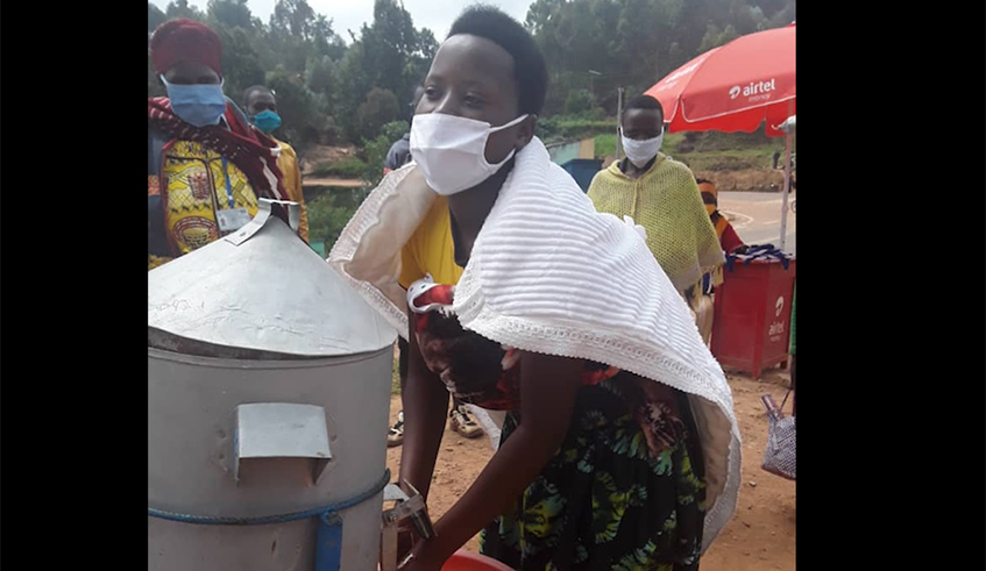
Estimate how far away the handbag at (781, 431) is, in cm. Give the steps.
Edges: (783, 399), (784, 478)
Actual size ≈ 34.2 cm
Size in the image = √((784 − 783)² + (478 − 399)²) = 79 px
Focal length ≈ 720 px
Distance from the camera = focal length × actual size ÷ size in the image = 720 × 34.2 ÷ 79 = 311.7 cm
